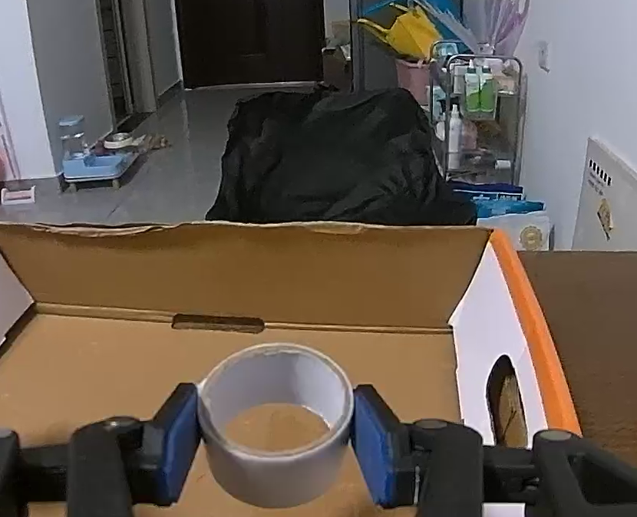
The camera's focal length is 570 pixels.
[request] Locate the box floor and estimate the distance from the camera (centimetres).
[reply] (x=122, y=362), 32 cm
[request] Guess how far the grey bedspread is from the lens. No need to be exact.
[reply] not in the image
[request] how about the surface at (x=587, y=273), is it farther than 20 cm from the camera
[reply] yes
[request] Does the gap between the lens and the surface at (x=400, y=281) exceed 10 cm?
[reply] yes
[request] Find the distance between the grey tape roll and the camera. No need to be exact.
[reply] 12 cm
